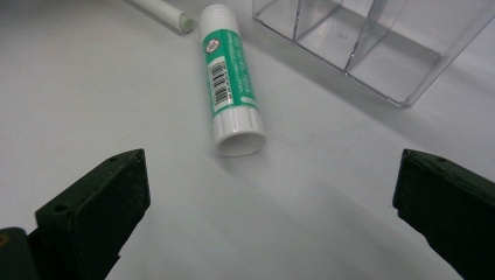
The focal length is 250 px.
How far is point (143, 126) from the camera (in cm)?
14.7
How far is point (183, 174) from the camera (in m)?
0.132
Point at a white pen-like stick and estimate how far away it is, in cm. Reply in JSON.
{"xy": [171, 14], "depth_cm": 18.5}
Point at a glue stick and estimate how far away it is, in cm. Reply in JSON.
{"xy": [239, 138], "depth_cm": 12.0}
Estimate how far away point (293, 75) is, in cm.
16.3
